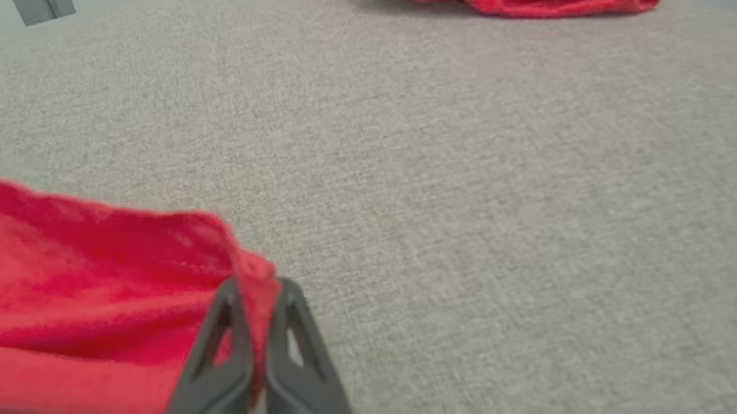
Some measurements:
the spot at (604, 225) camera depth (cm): 18.4
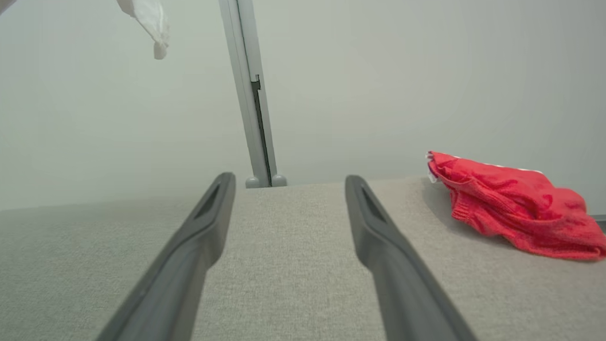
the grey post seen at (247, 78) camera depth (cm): 63.0
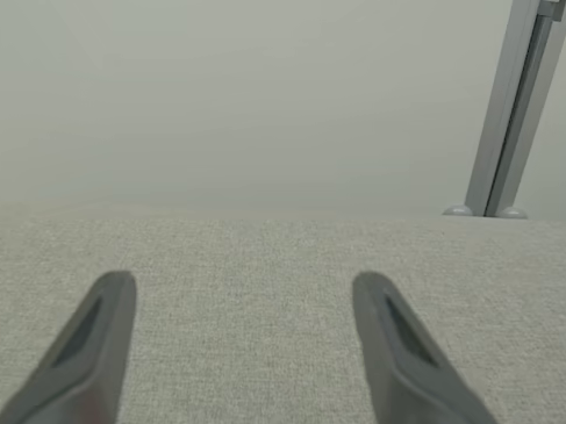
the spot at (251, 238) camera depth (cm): 37.9
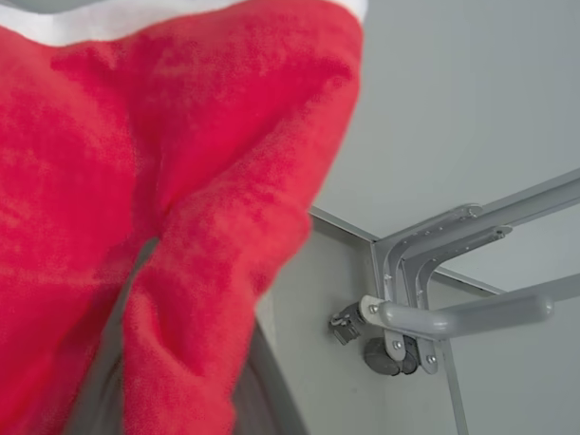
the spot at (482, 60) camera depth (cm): 56.9
